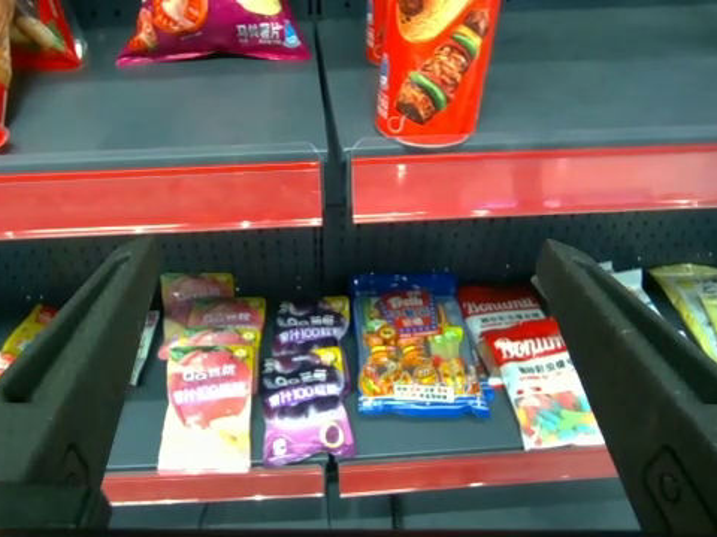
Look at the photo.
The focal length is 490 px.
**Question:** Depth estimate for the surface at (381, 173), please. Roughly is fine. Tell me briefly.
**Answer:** Around 30 centimetres.

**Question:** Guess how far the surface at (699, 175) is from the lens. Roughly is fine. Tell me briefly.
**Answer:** Roughly 32 centimetres.

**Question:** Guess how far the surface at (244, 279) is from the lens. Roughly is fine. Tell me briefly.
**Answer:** That's 75 centimetres.

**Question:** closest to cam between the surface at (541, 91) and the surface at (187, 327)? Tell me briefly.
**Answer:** It's the surface at (541, 91).

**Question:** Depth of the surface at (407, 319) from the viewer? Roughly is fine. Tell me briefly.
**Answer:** Roughly 69 centimetres.

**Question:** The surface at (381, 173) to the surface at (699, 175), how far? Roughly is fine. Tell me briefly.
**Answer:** ~20 centimetres

